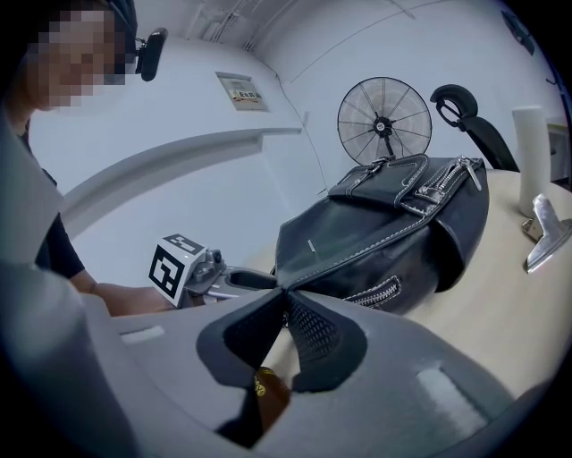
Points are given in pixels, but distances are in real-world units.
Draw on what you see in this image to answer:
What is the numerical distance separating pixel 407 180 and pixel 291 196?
1188mm

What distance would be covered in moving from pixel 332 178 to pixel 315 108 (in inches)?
31.96

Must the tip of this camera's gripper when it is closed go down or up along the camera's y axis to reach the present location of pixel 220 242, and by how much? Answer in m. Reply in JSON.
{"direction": "down", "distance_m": 0.070}

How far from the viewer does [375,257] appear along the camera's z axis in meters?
0.10

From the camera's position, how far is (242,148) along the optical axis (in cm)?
101.4

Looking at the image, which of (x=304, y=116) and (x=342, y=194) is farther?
(x=304, y=116)

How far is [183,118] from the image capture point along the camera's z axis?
592 millimetres

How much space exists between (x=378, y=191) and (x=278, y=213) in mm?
1059

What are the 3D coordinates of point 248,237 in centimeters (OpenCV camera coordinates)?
(-27.0, 9.9, 96.7)

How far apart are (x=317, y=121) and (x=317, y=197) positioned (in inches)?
33.65

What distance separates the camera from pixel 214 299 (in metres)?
0.14

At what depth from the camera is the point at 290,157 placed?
127.2 centimetres

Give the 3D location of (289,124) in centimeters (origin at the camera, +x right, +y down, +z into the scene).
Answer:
(3.4, -103.8, 123.7)

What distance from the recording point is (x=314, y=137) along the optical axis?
1358 millimetres

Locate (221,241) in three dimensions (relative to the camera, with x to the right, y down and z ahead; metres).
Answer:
(-0.421, 0.117, 0.830)

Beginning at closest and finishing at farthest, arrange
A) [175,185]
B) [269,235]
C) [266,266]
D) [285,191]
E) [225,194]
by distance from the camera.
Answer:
[266,266] < [175,185] < [225,194] < [269,235] < [285,191]

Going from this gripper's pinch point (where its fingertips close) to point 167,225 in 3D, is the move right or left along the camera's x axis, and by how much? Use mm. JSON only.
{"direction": "left", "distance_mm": 663}

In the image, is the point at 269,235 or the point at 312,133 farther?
the point at 312,133

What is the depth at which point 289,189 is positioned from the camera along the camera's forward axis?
126.4cm

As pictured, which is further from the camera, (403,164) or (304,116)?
(304,116)

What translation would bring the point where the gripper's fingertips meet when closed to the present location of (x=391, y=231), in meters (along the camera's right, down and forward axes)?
(0.100, -0.047, -0.004)

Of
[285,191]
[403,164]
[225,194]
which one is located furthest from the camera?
[285,191]

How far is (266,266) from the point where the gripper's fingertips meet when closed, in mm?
287

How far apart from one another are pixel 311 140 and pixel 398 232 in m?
1.62

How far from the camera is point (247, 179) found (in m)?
1.01

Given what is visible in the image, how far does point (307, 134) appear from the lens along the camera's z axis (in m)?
1.39

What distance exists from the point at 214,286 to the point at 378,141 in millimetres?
1359
